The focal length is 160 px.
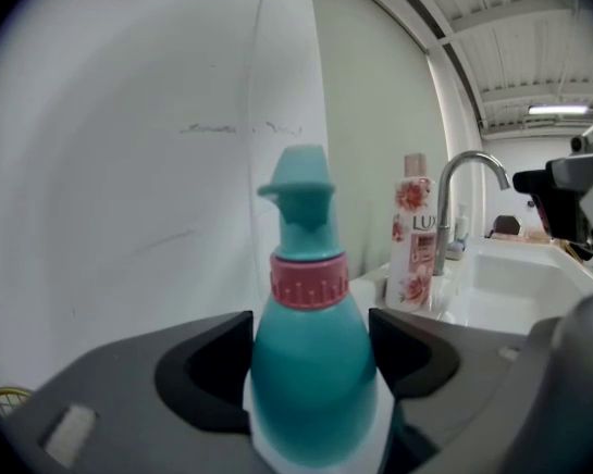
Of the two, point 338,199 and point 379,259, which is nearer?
point 338,199

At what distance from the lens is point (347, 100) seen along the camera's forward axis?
38.0cm

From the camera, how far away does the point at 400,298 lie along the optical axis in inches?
7.56

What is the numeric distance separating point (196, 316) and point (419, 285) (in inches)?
10.37

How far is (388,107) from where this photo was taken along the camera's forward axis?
0.481 m

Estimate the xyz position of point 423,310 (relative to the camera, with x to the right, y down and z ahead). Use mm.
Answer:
(181, 107, 186)

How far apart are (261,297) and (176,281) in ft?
0.275

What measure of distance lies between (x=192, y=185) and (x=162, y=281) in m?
0.088

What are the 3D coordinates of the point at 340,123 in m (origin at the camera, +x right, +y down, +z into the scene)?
(0.112, -0.303, 0.373)

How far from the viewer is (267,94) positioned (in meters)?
0.140

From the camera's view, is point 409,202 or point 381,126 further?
point 381,126

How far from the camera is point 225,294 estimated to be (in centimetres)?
14.9

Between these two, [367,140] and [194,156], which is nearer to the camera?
[194,156]

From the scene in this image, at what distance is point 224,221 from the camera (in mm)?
142

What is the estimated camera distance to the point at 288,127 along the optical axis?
157mm

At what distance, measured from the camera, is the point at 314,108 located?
0.167 m

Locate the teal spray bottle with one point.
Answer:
(311, 370)

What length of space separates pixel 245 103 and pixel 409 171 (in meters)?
0.206
